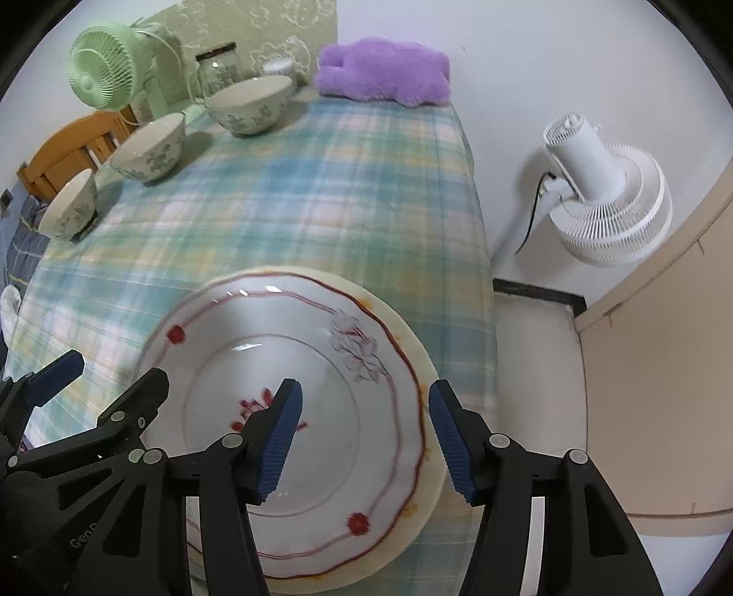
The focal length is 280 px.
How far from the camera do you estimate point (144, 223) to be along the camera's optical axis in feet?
0.832

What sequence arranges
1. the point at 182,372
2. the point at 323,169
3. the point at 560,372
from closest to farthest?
the point at 182,372
the point at 323,169
the point at 560,372

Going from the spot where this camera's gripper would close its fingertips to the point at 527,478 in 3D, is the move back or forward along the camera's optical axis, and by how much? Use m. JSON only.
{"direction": "back", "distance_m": 0.074}

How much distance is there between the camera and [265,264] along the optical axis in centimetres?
22.8

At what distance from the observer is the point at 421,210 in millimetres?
258

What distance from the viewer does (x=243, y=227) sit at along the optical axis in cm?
24.7

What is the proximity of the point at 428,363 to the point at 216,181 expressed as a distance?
0.309 m

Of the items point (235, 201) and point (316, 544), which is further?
point (235, 201)

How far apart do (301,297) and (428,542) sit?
0.183 metres

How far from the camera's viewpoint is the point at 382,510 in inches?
4.50

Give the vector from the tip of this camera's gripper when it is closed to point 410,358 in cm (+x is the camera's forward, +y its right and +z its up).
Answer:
(1.5, 2.3, 1.4)

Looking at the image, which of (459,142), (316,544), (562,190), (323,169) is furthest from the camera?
(562,190)

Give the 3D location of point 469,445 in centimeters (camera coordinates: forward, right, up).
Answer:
(7.3, 3.1, -3.9)

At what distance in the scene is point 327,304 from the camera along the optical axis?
0.158 m

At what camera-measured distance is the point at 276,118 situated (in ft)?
1.012

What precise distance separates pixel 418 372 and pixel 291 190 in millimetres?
228

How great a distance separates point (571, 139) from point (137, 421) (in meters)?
0.548

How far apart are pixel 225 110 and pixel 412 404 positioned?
1.224 feet

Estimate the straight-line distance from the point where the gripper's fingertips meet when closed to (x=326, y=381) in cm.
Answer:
3.9

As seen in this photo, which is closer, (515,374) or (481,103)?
(481,103)

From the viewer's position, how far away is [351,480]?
13.6 centimetres

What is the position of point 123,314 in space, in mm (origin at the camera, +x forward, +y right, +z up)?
(204, -238, 0)

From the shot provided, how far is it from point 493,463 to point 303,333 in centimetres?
12.6

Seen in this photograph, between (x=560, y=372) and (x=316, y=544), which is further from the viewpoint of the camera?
(x=560, y=372)

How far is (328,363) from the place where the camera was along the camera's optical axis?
0.533 ft

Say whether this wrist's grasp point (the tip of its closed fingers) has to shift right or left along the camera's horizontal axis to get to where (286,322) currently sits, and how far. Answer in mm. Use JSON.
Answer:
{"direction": "left", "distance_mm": 48}

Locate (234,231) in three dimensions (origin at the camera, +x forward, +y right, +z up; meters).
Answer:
(0.244, -0.125, 0.079)
